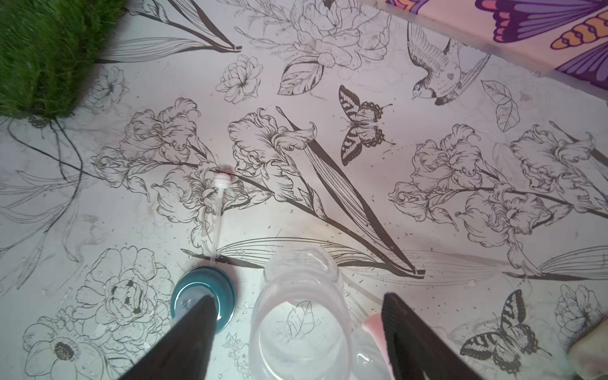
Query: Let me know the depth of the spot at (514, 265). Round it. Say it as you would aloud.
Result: twenty-four centimetres
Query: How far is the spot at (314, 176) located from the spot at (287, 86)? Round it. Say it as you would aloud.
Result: twelve centimetres
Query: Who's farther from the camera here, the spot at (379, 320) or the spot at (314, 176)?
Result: the spot at (314, 176)
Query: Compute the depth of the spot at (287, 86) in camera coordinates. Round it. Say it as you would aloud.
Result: twenty-seven centimetres
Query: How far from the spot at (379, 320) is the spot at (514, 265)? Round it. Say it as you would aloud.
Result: nineteen centimetres
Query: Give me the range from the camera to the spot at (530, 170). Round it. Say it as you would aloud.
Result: twenty-five centimetres
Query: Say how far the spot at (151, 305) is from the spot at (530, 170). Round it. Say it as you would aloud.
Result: forty-six centimetres
